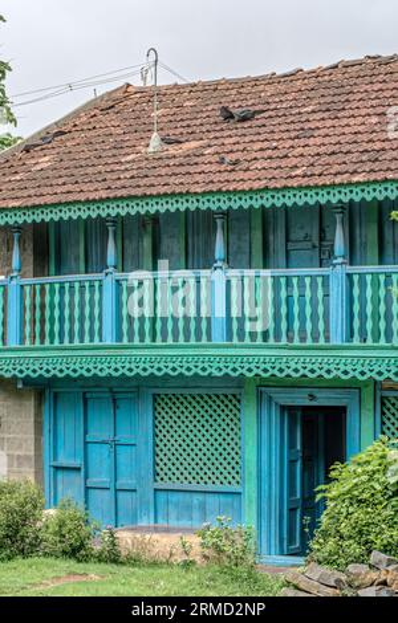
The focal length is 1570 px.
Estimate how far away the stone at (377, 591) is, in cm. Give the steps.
Opposite edges: (357, 591), (397, 591)
Actual span ≈ 36.2 cm
Span in the image = 397 − 357 = 40 px
Distance from the camera = focal length × actual span / span in the image = 1570 × 36.2 / 40 = 1420.9 cm
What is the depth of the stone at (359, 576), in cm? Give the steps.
Opposite edges: (344, 573), (379, 573)
Actual span ≈ 31.4 cm
Span in the image = 379 − 344 = 35 px
Distance from the camera = focal length × actual span / span in the image = 1570 × 31.4 / 35 = 1408.5 cm
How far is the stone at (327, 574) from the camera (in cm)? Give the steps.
Opposite edges: (304, 568), (346, 583)
Actual span ≈ 40.6 cm
Span in the image = √((346 − 304)² + (583 − 568)²) = 45 px
Distance from the camera = focal length × actual span / span in the image = 1570 × 40.6 / 45 = 1416.5 cm
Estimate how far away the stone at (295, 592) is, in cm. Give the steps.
Opposite edges: (278, 594), (312, 595)
Actual span ≈ 31.1 cm
Span in the image = √((312 − 278)² + (595 − 594)²) = 34 px
Distance from the camera = focal length × actual span / span in the image = 1570 × 31.1 / 34 = 1436.1 cm
